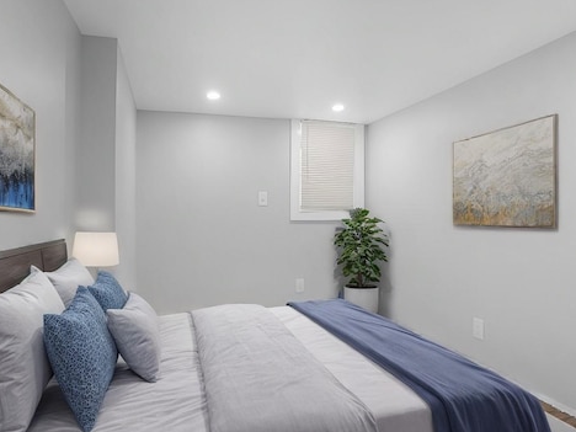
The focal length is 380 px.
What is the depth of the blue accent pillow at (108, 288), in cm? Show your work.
Edge pixels: (97, 272), (123, 307)
Actual size ~ 21.6 cm
Apparent size = sqrt((123 - 97)**2 + (307 - 272)**2) = 44 px
Depth = focal length * actual size / apparent size = 380 * 21.6 / 44 = 186.5 cm
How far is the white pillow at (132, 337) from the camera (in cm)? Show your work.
Edge pixels: (126, 301), (158, 379)
Actual size ~ 34.1 cm
Apparent size = sqrt((158 - 126)**2 + (379 - 301)**2) = 84 px
Depth = focal length * actual size / apparent size = 380 * 34.1 / 84 = 154.3 cm
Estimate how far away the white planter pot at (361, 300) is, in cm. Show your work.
Edge pixels: (343, 297), (378, 297)
Actual size ~ 39.9 cm
Apparent size = 378 - 343 = 35 px
Depth = focal length * actual size / apparent size = 380 * 39.9 / 35 = 433.2 cm
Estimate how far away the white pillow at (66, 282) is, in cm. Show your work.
Edge pixels: (31, 265), (70, 303)
Actual size ~ 24.8 cm
Apparent size = sqrt((70 - 31)**2 + (303 - 265)**2) = 54 px
Depth = focal length * actual size / apparent size = 380 * 24.8 / 54 = 174.5 cm
